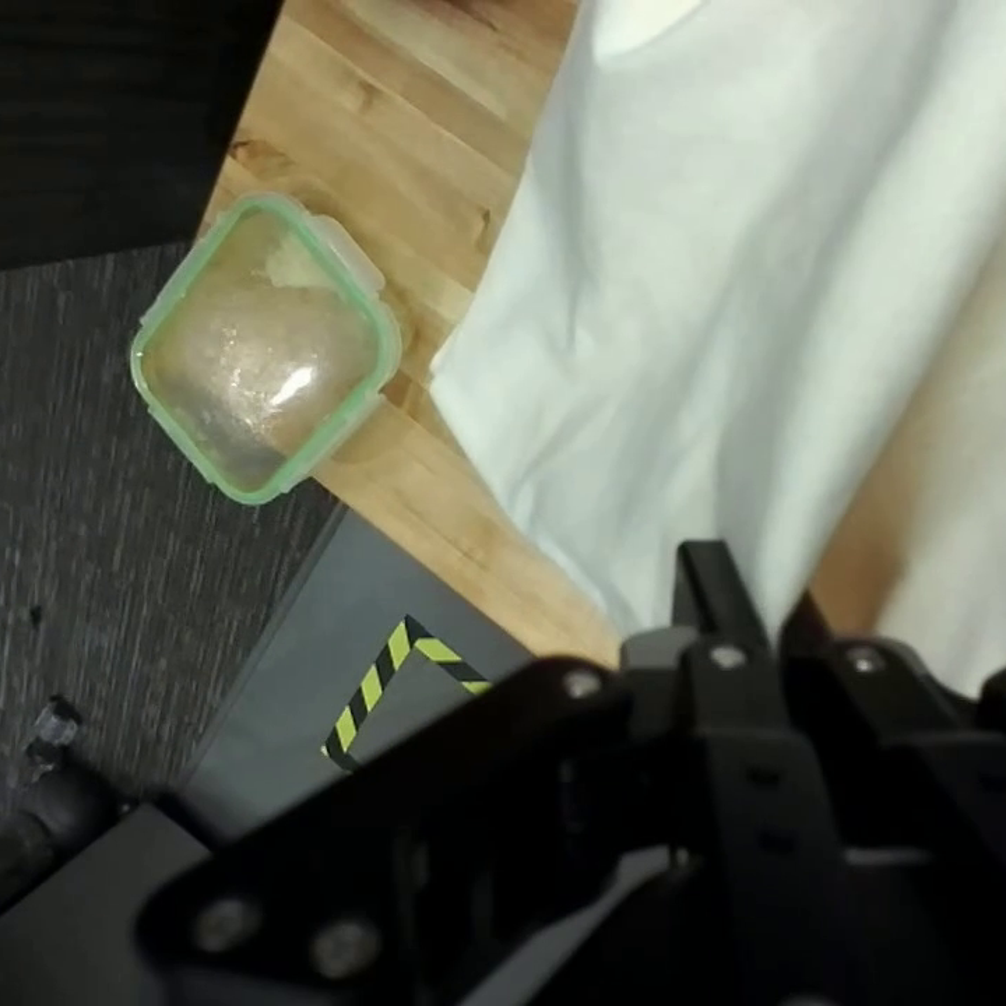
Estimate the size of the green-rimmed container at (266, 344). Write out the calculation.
Real span ≈ 16.0 cm
Opposite edges: (183, 262), (352, 431)
Span in pixels = √((352 − 183)² + (431 − 262)²) = 239 px
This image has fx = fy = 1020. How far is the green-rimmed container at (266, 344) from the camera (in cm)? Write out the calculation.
Distance = focal length × real span ÷ span in pixels = 1020 × 16.0 ÷ 239 = 68.3 cm
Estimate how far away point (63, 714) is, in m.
2.658
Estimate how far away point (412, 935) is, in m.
0.086
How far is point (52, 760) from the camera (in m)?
2.747
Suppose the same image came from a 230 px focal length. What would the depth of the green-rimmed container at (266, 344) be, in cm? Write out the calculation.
Distance = focal length × real span ÷ span in pixels = 230 × 16.0 ÷ 239 = 15.4 cm
